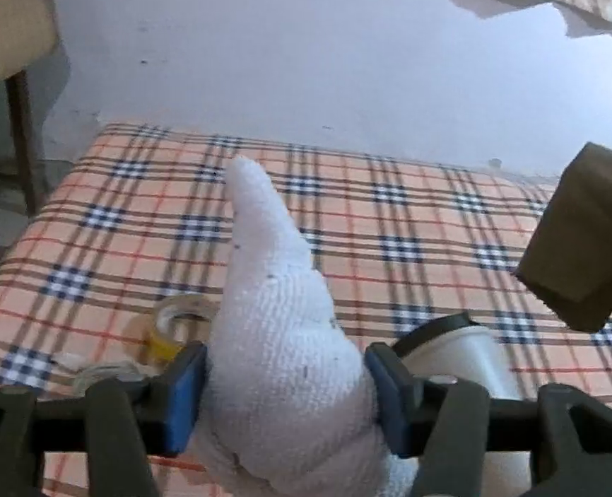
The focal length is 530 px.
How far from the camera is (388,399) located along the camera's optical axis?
0.116 m

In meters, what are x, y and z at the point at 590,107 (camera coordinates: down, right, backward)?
(-0.319, 0.659, -1.059)

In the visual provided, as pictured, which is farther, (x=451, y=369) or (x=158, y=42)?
(x=158, y=42)

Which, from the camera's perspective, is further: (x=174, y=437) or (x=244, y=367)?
(x=244, y=367)

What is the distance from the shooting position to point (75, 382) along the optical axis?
0.339m

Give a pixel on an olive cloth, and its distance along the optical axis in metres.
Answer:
(606, 240), 0.164 metres

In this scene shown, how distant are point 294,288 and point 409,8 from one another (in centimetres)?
99.1

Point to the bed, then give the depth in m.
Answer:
(430, 218), 0.571 m

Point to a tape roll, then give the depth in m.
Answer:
[169,328], 0.405 m

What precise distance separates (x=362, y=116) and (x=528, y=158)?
1.336 ft

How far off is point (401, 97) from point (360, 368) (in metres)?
1.043

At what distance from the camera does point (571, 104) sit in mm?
1061

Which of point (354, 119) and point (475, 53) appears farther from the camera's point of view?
point (354, 119)

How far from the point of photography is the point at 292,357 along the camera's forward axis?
12.6cm

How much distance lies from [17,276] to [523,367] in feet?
1.458

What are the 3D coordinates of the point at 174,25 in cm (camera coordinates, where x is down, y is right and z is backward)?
(-47.2, -27.8, -102.6)

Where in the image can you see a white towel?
(281, 346)

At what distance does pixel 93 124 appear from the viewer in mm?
1171

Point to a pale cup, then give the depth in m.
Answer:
(458, 353), 0.310 m

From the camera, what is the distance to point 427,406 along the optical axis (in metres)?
0.104

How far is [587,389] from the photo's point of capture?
397mm

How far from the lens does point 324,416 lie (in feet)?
0.391
